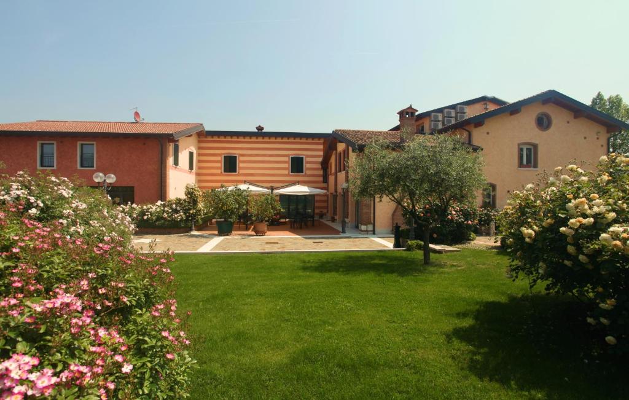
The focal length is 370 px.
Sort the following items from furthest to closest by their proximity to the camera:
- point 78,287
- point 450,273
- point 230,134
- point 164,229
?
point 230,134 → point 164,229 → point 450,273 → point 78,287

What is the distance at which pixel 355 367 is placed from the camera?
412 cm

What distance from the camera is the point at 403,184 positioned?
9992 mm

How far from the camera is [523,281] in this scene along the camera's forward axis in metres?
7.61

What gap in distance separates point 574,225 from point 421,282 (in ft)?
14.5

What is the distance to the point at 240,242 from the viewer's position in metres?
15.2

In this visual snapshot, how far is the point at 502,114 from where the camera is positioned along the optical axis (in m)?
19.3

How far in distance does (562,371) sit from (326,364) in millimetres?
2562

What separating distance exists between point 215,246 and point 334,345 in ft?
32.4

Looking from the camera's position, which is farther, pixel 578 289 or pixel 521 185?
pixel 521 185

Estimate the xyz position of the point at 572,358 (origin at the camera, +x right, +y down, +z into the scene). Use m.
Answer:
(2.99, 1.83, 4.29)

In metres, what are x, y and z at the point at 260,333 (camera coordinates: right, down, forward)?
(-0.74, 1.81, 5.02)

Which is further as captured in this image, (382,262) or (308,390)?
(382,262)

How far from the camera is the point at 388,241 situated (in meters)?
15.7

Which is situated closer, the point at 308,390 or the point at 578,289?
the point at 308,390

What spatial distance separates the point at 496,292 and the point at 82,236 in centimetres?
737

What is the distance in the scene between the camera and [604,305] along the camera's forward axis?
11.8 feet

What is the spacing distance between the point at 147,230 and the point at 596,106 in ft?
138

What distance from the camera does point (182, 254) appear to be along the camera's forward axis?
467 inches

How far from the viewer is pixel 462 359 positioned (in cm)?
432

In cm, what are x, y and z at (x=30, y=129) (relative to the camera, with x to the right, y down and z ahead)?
(-1529, -377, 1994)

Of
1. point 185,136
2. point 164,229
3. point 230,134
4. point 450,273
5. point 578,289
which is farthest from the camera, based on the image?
point 230,134

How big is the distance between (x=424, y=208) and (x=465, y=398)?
30.2ft
